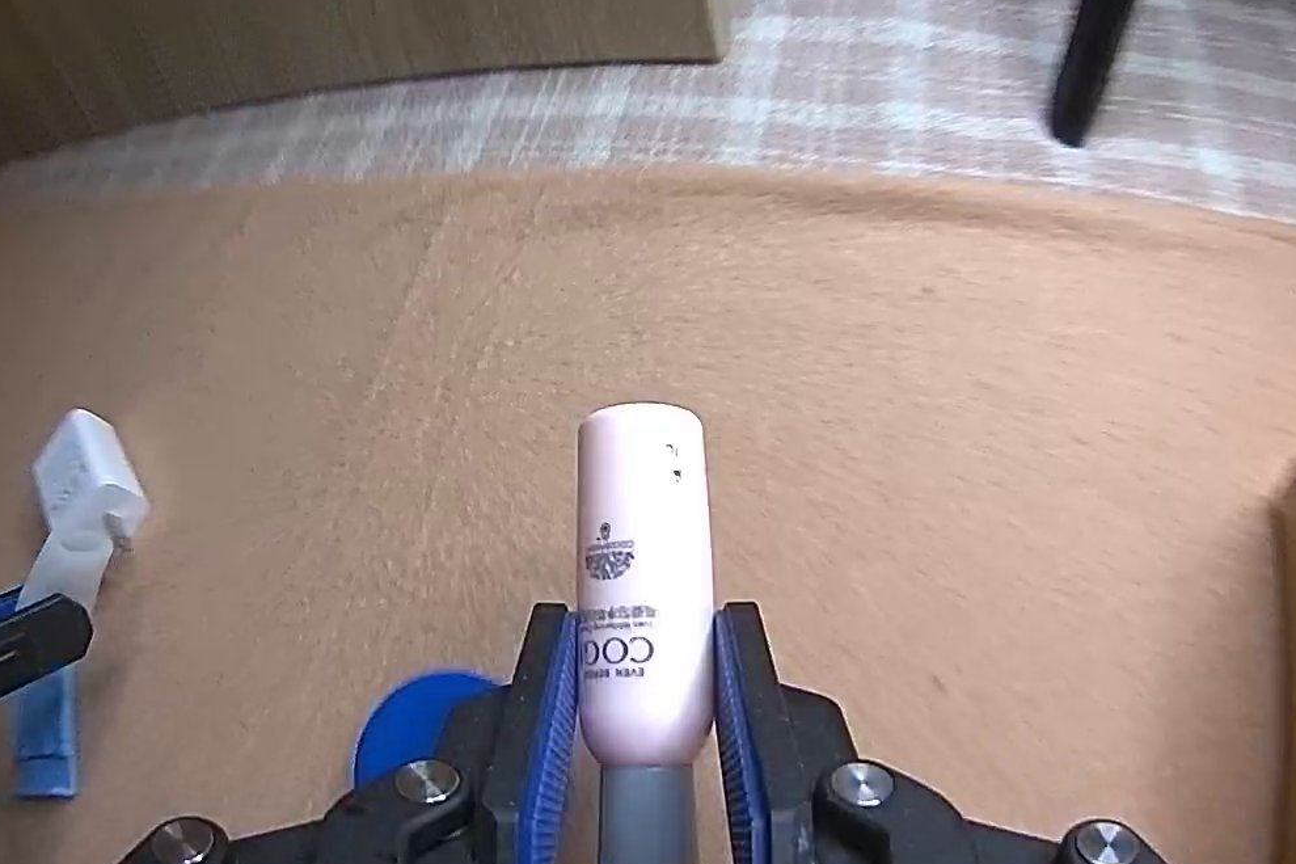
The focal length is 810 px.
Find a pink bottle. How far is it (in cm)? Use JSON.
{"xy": [646, 580], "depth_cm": 11.3}
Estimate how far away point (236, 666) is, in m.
0.20
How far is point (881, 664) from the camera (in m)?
0.15
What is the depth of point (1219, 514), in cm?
14.2
